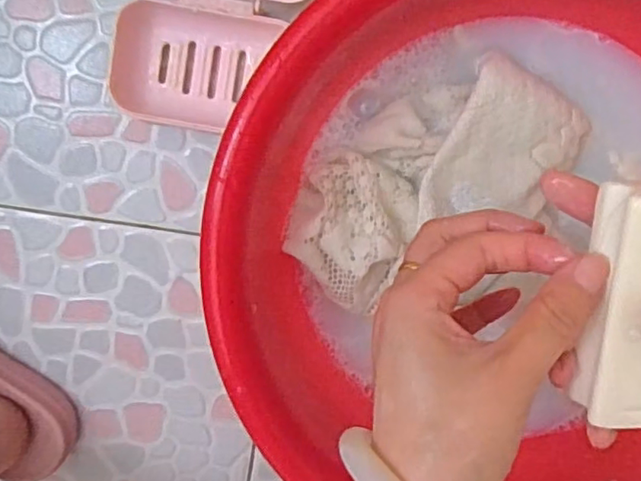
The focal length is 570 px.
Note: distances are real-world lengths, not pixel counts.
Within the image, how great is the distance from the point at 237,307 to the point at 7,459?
239mm

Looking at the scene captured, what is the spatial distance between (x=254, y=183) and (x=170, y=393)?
9.30 inches

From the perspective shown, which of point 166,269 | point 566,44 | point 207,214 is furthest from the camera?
point 166,269

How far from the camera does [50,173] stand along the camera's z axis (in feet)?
1.46

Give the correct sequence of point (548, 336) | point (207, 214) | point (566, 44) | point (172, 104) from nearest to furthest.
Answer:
point (548, 336), point (207, 214), point (566, 44), point (172, 104)

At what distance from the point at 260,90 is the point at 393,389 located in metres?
0.16

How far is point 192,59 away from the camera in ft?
1.38

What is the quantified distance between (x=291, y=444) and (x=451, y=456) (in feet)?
0.50

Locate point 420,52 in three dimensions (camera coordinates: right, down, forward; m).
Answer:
(0.067, -0.126, 0.368)

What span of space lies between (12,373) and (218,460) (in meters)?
0.17

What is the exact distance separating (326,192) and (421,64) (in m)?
0.11

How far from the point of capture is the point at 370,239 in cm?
37.2

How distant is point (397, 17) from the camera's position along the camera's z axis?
0.31 metres

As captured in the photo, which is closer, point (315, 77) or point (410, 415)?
point (410, 415)

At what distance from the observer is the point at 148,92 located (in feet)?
1.37

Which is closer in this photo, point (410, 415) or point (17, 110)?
point (410, 415)

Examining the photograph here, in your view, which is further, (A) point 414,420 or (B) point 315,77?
(B) point 315,77

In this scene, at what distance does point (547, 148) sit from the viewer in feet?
1.18

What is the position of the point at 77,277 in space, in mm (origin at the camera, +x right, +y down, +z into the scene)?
(-185, 27, 462)

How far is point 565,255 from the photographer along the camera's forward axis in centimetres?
23.0

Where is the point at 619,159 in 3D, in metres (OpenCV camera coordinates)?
(0.207, -0.056, 0.376)

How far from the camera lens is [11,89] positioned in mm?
435

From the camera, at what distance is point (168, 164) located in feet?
1.45
